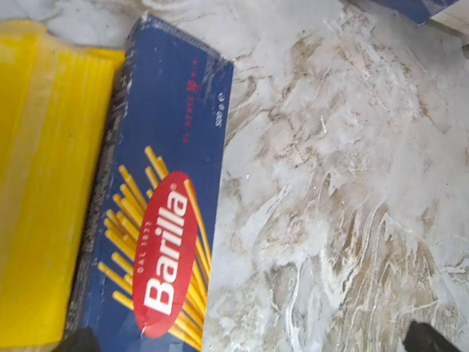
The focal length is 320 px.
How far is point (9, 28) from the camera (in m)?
0.179
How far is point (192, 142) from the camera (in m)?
0.204
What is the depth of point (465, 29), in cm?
44.3
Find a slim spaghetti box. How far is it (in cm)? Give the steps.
Pixel: (138, 298)
Endpoints: (87, 220), (213, 235)
Size in pixels = √((213 - 87)² + (235 - 220)²) = 127 px
Real size ≈ 7.2 cm
Depth = focal length × real size / size in pixels = 320 × 7.2 / 127 = 18.1 cm
